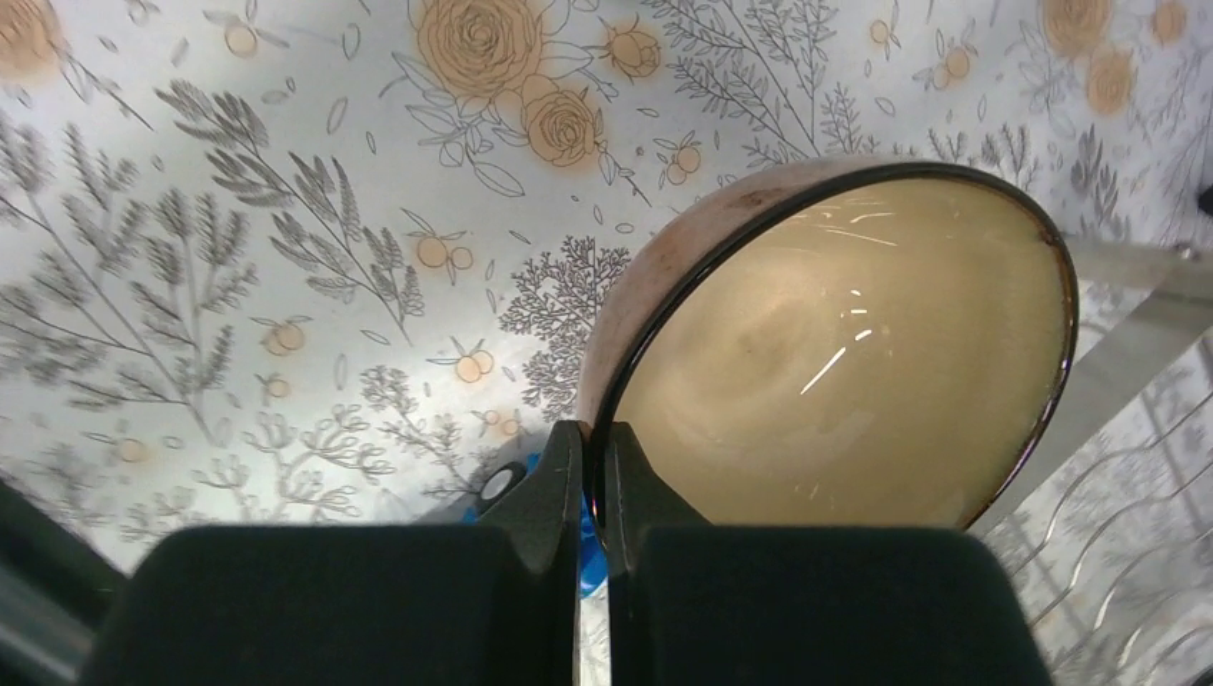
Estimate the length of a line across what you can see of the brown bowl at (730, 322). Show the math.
Physical size ≈ 12.2 cm
Edge pixels: (591, 337), (1073, 344)
Size in the image = √((1073 − 591)² + (344 − 337)²) = 482 px
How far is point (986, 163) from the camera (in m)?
0.282
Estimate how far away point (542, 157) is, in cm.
23.1
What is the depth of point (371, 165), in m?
0.216
